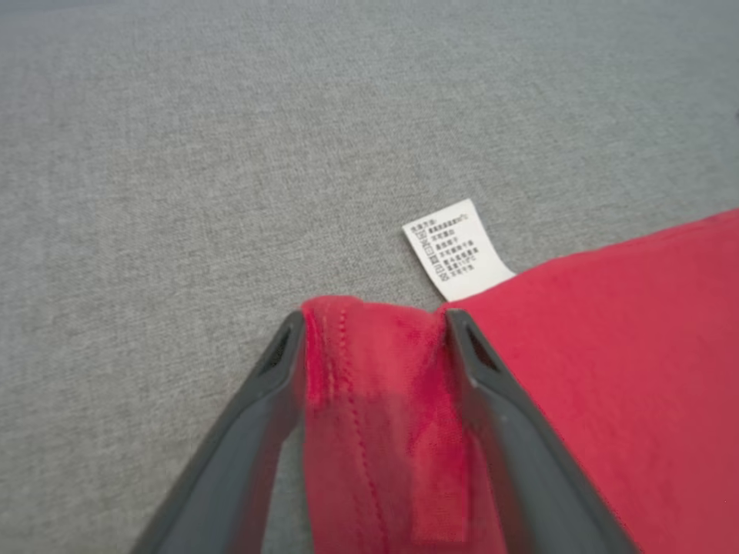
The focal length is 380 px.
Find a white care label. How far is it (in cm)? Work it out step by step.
Position in the image: (457, 249)
Edges: (434, 212), (480, 291)
Span in pixels = sqrt((480 - 434)**2 + (291 - 212)**2) = 91 px
Physical span ~ 3.1 cm
Distance from the camera = focal length * physical span / span in pixels = 380 * 3.1 / 91 = 12.9 cm
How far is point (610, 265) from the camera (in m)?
0.13
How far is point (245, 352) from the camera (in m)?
0.10
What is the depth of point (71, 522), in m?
0.08
